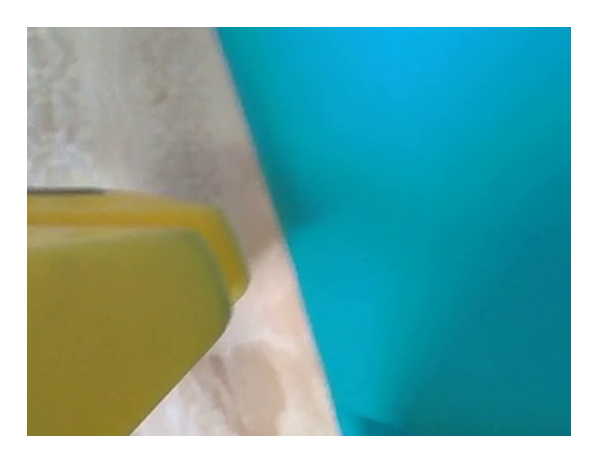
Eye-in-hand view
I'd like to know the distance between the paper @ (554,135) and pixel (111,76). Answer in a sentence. I'd say 0.154 m.
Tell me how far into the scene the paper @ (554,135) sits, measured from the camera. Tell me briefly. 0.063 m or so.
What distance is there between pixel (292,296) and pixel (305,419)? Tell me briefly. Around 0.025 m, point to point.
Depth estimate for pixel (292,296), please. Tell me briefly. About 0.116 m from the camera.
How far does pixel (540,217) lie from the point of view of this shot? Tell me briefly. Around 0.066 m.
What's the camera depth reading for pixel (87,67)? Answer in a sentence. I'd estimate 0.209 m.
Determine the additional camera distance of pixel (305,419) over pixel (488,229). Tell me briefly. 0.047 m, approximately.
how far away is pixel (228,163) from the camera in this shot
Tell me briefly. Estimated at 0.130 m.
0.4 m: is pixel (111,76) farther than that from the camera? No.
